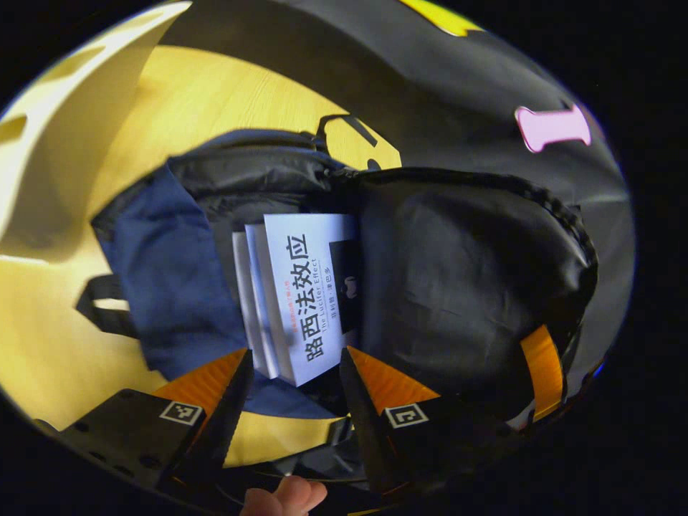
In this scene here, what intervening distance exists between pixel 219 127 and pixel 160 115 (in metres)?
0.084

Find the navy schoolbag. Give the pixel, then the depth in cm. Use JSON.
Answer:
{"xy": [165, 279], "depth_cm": 15.7}

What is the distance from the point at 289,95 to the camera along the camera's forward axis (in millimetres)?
294

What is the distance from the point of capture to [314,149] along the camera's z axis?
0.969ft

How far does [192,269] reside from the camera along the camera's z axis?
0.583 feet

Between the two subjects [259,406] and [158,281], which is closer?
[158,281]

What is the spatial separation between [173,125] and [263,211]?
0.563 ft

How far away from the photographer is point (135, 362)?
13.4 cm

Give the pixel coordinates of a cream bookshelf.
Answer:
[57, 165]

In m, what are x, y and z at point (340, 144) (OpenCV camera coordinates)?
(0.003, -0.239, 0.377)

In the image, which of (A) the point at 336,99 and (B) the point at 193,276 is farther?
(A) the point at 336,99

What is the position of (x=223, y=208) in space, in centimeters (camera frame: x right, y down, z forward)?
(-11.8, -5.7, 19.9)

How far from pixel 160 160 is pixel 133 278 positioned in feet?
0.474

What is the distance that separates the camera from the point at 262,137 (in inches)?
9.13

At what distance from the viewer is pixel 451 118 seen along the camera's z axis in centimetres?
35.9

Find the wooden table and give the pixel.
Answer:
(43, 344)

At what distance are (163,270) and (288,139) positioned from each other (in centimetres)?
23.9

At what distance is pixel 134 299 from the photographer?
134 millimetres

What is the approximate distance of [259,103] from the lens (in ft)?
0.823

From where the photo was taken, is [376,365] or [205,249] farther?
[205,249]
